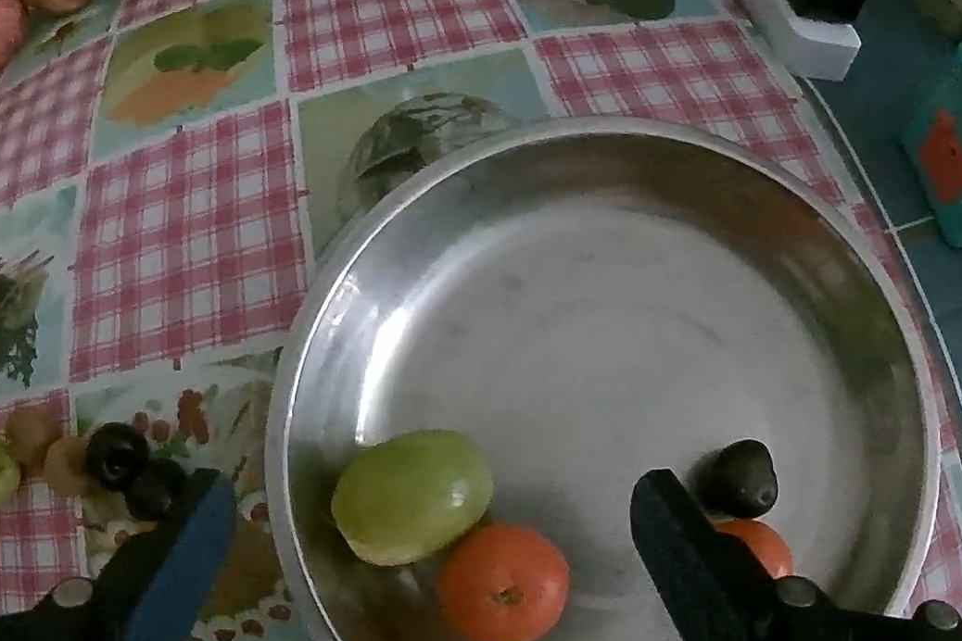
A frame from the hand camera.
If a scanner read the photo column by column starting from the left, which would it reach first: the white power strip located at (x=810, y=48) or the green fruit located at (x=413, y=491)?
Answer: the green fruit
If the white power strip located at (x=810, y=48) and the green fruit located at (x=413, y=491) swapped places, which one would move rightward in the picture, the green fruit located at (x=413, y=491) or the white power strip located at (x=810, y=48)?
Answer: the green fruit
